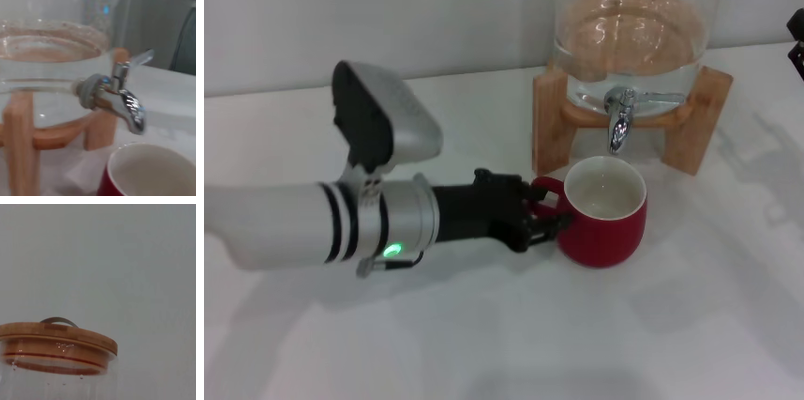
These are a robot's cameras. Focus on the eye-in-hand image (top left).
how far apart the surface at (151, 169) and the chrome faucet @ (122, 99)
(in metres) around 0.102 meters
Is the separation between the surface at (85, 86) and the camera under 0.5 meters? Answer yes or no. yes
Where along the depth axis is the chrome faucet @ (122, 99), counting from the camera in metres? around 0.215 meters
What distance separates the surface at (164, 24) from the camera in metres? around 0.954 meters
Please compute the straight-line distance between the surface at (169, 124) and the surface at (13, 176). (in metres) around 0.305 meters
